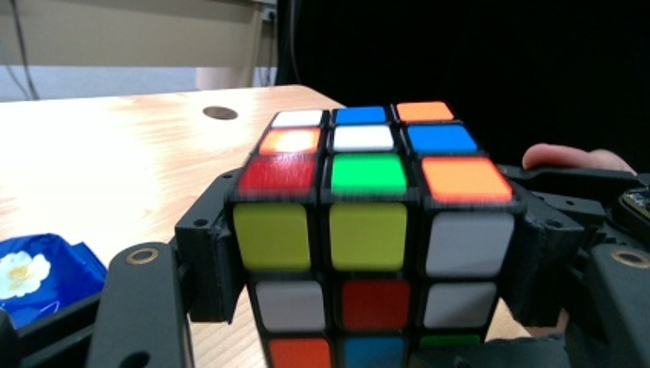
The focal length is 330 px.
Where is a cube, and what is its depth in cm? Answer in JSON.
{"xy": [368, 175], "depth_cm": 7.1}
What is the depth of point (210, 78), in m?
1.794
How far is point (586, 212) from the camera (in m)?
0.123
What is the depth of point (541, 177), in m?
0.144
